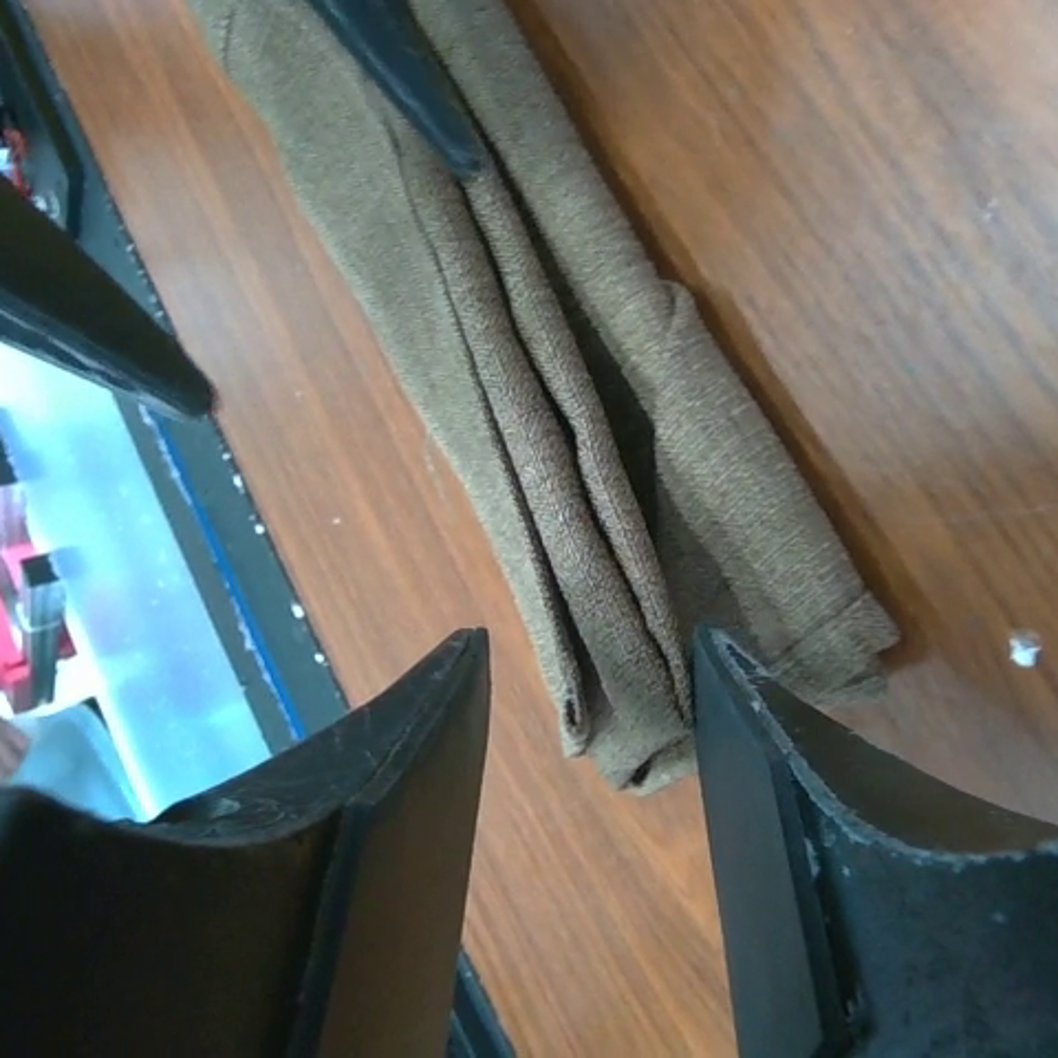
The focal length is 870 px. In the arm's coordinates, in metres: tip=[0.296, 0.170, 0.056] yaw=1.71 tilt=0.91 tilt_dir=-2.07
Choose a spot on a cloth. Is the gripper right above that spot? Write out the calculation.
Cloth: pixel (649, 512)
Going straight down, the gripper lands at: (703, 592)
Gap right in the picture ≈ -0.018 m
Gap up in the picture ≈ 0.012 m
Picture right, in the arm's axes = (cos(yaw), sin(yaw)) = (cos(1.71), sin(1.71)) = (-0.139, 0.990)
Picture up, in the arm's axes = (-sin(yaw), cos(yaw)) = (-0.990, -0.139)
Move = gap right × picture right + gap up × picture up = -0.018 × (-0.139, 0.990) + 0.012 × (-0.990, -0.139) = (-0.009, -0.019) m
New position = tip + move = (0.296, 0.170) + (-0.009, -0.019) = (0.287, 0.151) m
Distance to move = √((-0.009)² + (-0.019)²) = 0.021 m
Lined up (within 0.02 m)? 0.021 ≥ 0.02, so no
